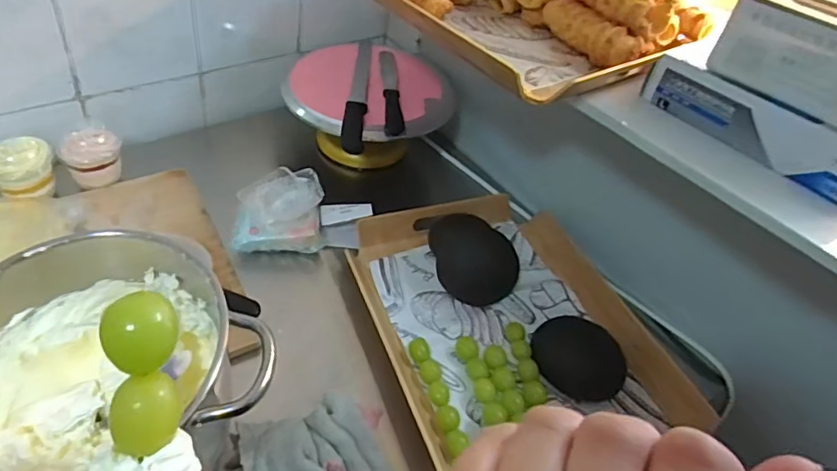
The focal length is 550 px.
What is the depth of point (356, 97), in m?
0.900
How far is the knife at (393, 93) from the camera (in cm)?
92.9
